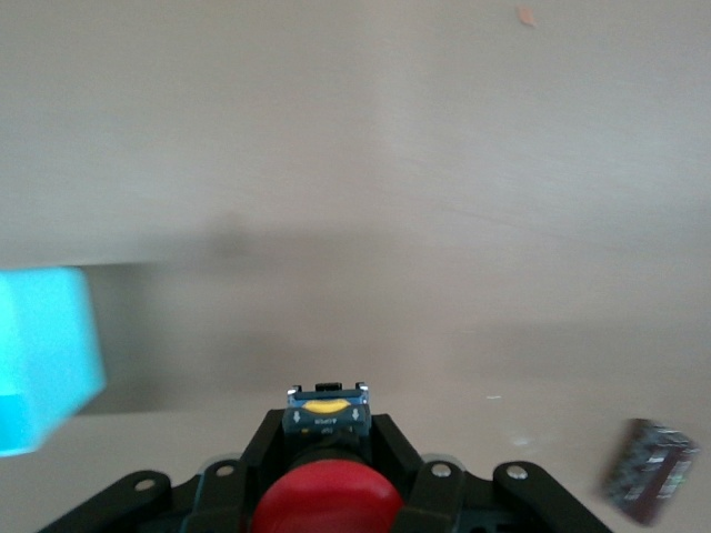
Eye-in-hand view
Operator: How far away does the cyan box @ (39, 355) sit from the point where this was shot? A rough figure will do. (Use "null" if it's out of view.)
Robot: roughly 26cm
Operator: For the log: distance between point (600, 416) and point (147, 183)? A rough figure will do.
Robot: roughly 35cm
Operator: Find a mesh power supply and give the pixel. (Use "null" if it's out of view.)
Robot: null
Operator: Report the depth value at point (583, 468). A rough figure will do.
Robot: roughly 30cm
